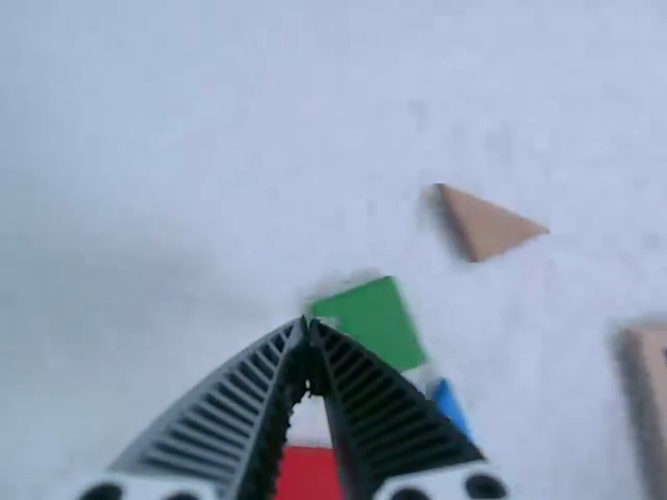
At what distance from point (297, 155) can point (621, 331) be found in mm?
148

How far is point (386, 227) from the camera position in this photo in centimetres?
19.2

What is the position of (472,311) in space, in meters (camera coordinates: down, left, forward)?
(0.024, -0.056, 0.189)

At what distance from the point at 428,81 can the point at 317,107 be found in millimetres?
49

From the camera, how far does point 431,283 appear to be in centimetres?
19.0

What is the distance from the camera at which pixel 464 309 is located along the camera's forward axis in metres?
0.19

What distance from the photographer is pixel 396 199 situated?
0.634 feet

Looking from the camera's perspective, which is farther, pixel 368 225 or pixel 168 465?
pixel 368 225

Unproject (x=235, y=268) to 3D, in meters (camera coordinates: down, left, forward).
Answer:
(0.006, 0.039, 0.187)

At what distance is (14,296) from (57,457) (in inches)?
2.50

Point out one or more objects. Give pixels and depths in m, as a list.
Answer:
- green square (369,321): 0.181 m

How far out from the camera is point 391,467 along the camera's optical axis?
8.1 centimetres

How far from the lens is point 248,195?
0.19 m

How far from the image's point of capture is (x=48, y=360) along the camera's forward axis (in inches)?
7.09

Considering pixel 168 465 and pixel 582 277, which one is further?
pixel 582 277

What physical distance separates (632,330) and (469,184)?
3.38 inches

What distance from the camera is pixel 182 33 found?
0.20m
